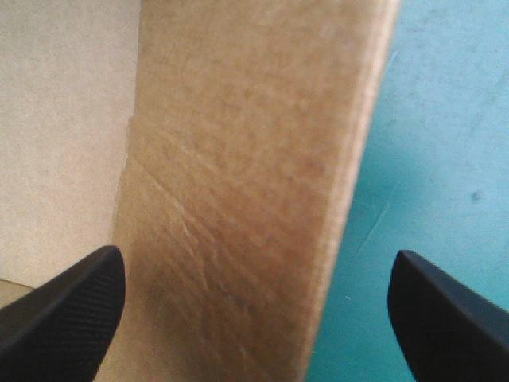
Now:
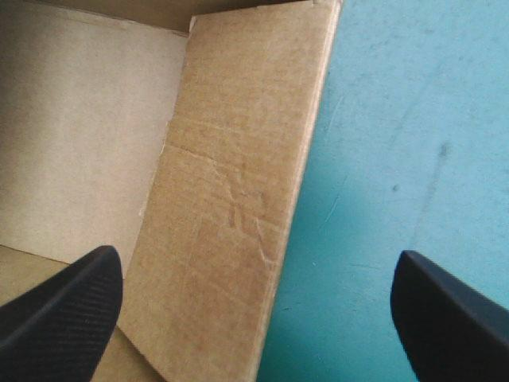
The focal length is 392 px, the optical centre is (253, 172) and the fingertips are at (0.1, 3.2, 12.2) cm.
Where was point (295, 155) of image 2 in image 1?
[309, 256]
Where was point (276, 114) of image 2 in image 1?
[271, 153]
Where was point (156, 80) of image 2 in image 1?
[102, 37]
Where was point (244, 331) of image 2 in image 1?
out of view
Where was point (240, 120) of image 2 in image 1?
[213, 146]
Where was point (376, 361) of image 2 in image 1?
out of view
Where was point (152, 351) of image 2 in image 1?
out of view
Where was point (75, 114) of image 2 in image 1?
[1, 92]
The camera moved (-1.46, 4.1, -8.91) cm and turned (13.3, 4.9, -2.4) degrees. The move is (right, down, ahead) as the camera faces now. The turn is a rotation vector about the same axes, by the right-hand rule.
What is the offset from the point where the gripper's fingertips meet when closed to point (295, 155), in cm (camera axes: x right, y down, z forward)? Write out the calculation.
Same point in image 1: (309, 256)
Lens distortion: small
With the camera's turn undone = (309, 256) rotated by (-13.3, -4.9, 2.4) degrees = (272, 359)
Parallax in y = 359 - 155 = 204 px
Pixels from centre = 359 - 172 = 187 px
Depth = (focal length · move down - pixels from centre · move ahead) / parallax = (392 · 4.1 - 187 · (-8.91)) / 204 = (1607.2 - (-1666.17)) / 204 = 3273.37 / 204 = 16.0 cm
Right of the camera = (x - centre x) · depth / focal length = (295 - 253) · 16.0 / 392 = 1.7 cm
Down from the camera = (y - centre y) · depth / focal length = (155 - 172) · 16.0 / 392 = -0.7 cm
Offset = (right, down, depth) - fingertips = (1.7, -0.7, 16.0) - (0.1, 3.2, 12.2) = (1.6, -3.9, 3.8) cm
If I closed now, would that point be between the fingertips? no
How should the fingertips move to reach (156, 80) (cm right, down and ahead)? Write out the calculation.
Same point in image 1: (102, 37)
Lens distortion: small
With the camera's turn undone = (102, 37) rotated by (-13.3, -4.9, 2.4) degrees = (75, 123)
Parallax in x = 75 - 156 = -81 px
Pixels from centre = 75 - 253 = -178 px
Depth = (focal length · move right - pixels from centre · move ahead) / parallax = (392 · (-1.46) - (-178) · (-8.91)) / (-81) = (-572.32 - 1585.98) / (-81) = -2158.3 / (-81) = 26.6 cm
Right of the camera = (x - centre x) · depth / focal length = (156 - 253) · 26.6 / 392 = -6.6 cm
Down from the camera = (y - centre y) · depth / focal length = (80 - 172) · 26.6 / 392 = -6.2 cm
Offset = (right, down, depth) - fingertips = (-6.6, -6.2, 26.6) - (0.1, 3.2, 12.2) = (-6.7, -9.4, 14.4) cm
If I closed now, would that point be between the fingertips? no
